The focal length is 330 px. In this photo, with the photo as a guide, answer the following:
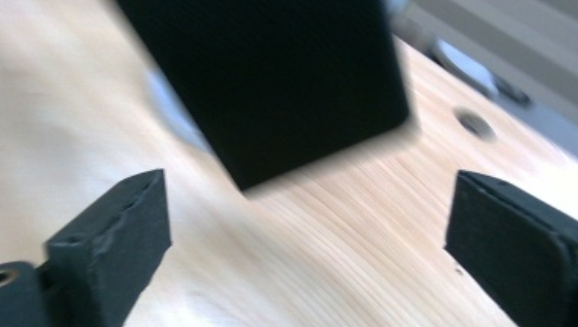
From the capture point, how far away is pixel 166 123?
26.5cm

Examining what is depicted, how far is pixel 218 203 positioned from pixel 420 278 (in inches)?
6.13

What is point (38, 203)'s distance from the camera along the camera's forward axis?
19.4 centimetres

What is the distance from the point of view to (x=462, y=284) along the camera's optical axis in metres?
0.252

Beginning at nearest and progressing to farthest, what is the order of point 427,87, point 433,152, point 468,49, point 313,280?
point 313,280 < point 433,152 < point 427,87 < point 468,49

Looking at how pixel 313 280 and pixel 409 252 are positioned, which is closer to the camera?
pixel 313 280

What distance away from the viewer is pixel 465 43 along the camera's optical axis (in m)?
1.263

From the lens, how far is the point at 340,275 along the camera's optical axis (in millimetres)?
226

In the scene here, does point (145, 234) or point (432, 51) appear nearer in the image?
point (145, 234)

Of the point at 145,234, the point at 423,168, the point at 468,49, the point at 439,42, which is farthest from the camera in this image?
the point at 439,42

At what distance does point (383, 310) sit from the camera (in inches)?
8.65

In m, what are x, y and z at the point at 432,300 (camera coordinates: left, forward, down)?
(-0.101, 0.236, 0.096)

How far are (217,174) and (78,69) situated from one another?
0.509 ft

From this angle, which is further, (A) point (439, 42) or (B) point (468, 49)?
(A) point (439, 42)

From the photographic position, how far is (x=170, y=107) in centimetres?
26.4

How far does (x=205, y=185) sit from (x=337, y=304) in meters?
0.121

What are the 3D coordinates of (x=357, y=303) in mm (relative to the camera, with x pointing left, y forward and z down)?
(-45, 217, 91)

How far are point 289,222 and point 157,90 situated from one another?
0.522ft

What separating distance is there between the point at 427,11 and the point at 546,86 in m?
0.501

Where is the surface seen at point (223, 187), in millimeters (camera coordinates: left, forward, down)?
(48, 243, 17)

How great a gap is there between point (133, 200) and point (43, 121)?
0.224 metres

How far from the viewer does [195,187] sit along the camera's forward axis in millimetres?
236

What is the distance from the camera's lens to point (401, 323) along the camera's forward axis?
21.8 cm
